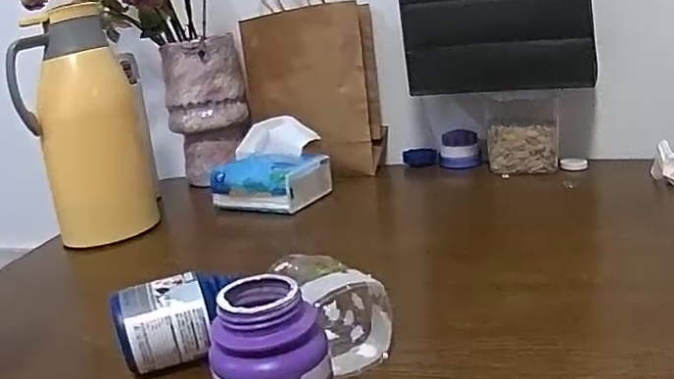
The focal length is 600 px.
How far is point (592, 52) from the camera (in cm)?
68.2
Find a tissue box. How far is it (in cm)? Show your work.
Location: (276, 185)
Edge pixels: (210, 184), (331, 184)
Size in the image = 331 - 210 = 121 px
Real size ~ 16.2 cm
Depth = focal length * real size / size in the image = 600 * 16.2 / 121 = 80.3 cm
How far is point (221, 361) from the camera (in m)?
0.290
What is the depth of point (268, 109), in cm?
92.3
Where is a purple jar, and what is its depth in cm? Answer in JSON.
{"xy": [271, 370], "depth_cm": 28.1}
